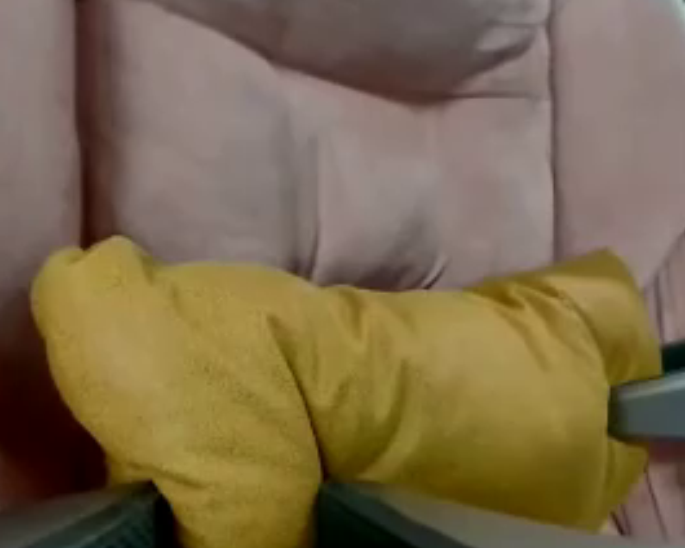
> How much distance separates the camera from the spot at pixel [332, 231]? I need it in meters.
0.224 meters or so.
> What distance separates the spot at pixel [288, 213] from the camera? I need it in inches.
Roughly 7.9 inches from the viewpoint.
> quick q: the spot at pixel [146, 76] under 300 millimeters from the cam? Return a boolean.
True
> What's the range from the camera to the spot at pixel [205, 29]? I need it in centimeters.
It's about 16.2 centimeters away.
